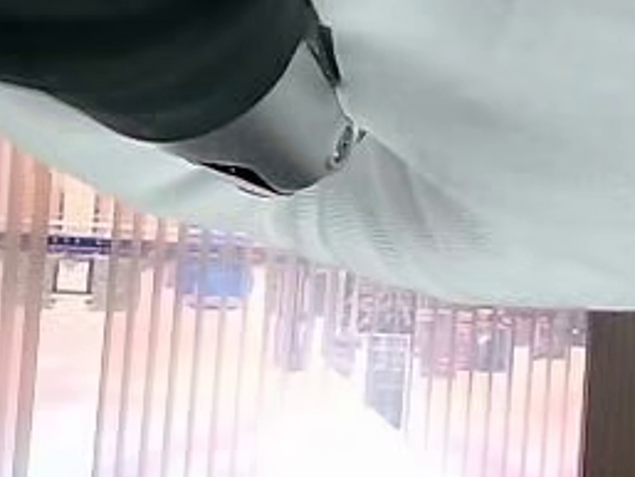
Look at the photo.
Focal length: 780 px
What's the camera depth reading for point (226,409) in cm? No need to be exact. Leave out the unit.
192
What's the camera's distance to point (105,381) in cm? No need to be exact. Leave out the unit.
189
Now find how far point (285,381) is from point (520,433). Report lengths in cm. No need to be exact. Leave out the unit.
60
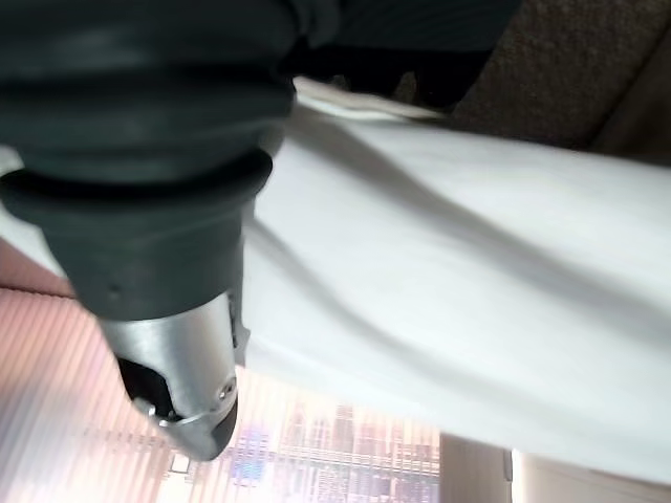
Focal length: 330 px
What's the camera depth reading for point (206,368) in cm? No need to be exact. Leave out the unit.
21
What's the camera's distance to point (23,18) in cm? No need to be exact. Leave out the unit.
10
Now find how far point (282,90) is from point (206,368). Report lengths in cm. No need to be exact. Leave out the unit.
17
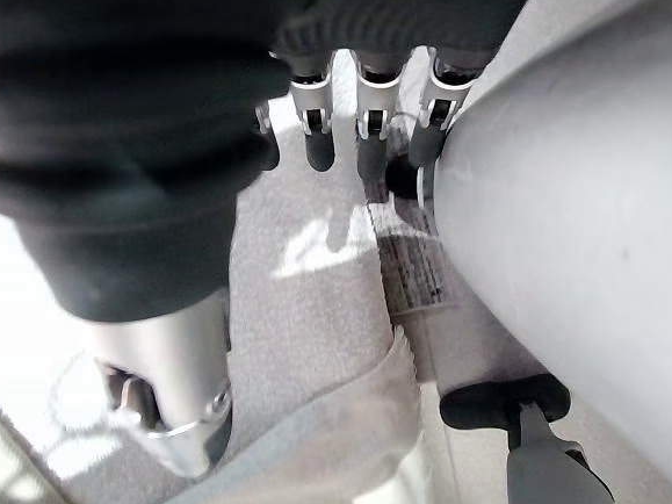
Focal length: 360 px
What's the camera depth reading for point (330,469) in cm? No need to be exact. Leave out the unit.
35
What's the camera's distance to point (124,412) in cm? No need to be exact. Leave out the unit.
8
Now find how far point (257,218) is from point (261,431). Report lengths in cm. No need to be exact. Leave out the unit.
19
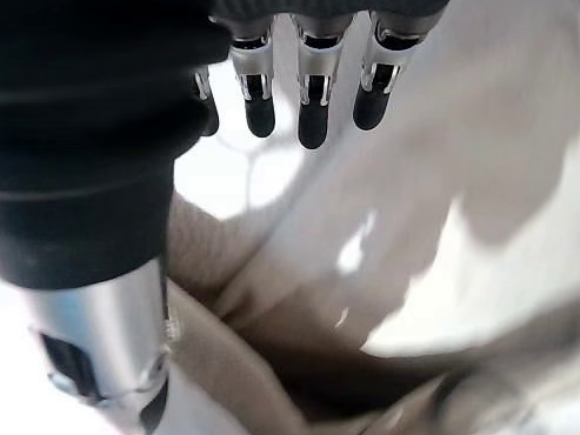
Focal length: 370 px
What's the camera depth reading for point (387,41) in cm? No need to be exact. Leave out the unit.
13
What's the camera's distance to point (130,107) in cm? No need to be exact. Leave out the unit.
7
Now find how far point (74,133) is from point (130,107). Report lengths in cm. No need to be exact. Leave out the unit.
1
